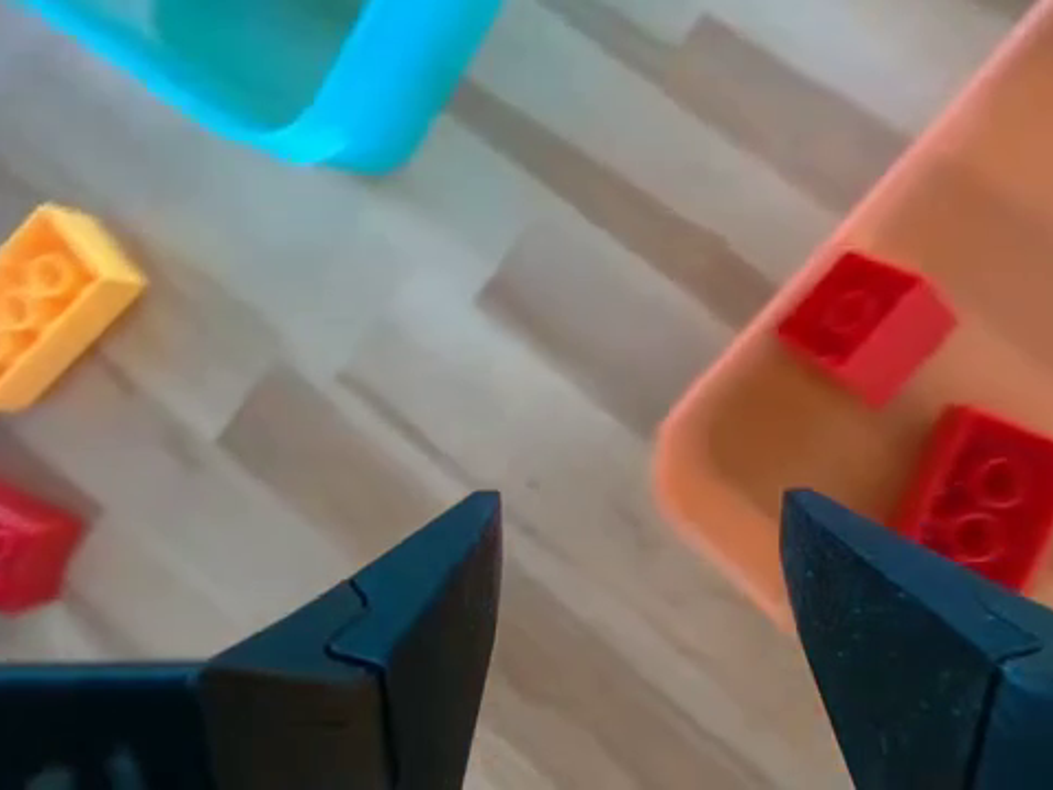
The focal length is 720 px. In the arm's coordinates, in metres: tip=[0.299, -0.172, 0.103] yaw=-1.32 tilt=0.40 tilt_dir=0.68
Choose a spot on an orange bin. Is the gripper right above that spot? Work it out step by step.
Orange bin: pixel (1008, 286)
Going straight down, the gripper lands at: (680, 460)
Error right in the picture: about 0.094 m
Error up in the picture: about 0.052 m
Picture right, in the arm's axes = (cos(yaw), sin(yaw)) = (cos(-1.32), sin(-1.32)) = (0.248, -0.969)
Picture up, in the arm's axes = (-sin(yaw), cos(yaw)) = (0.969, 0.248)
Move = error right * picture right + error up * picture up = 0.094 * (0.248, -0.969) + 0.052 * (0.969, 0.248) = (0.074, -0.078) m
Goal = tip + move = (0.299, -0.172) + (0.074, -0.078) = (0.373, -0.250) m
Distance to move = sqrt(0.074^2 + (-0.078)^2) = 0.108 m
Lined up (within 0.02 m)? 0.108 >= 0.02, so no
